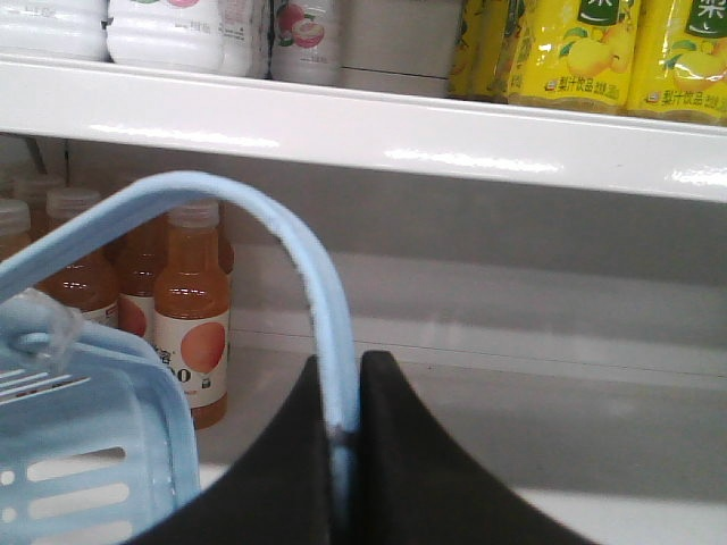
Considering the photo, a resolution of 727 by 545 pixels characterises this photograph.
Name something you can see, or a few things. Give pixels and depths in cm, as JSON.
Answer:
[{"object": "thin pale-blue handle", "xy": [312, 262], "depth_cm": 11.2}, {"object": "white shelf", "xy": [511, 396], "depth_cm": 60.3}, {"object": "basket", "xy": [84, 436], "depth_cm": 22.4}]

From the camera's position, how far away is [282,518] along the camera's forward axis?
6.6cm

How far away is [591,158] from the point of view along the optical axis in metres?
0.242

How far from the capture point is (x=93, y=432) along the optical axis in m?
0.223

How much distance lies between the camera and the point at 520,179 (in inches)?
9.49

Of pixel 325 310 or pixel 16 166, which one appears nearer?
pixel 325 310

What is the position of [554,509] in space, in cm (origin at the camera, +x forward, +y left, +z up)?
(44.8, -16.0, -20.8)

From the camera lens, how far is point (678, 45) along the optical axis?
31.1cm

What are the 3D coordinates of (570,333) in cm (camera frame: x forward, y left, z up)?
(65.0, -25.1, -9.9)

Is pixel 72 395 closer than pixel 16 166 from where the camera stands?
Yes

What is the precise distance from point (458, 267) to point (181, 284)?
309 mm

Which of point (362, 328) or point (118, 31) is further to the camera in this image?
point (362, 328)

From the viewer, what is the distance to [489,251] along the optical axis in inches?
24.61

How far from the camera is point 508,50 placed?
39.0cm

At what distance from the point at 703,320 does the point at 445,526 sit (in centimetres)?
69.5

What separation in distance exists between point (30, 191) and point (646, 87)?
48.0 cm

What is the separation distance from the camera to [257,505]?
0.226 ft

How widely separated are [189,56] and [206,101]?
0.071 metres
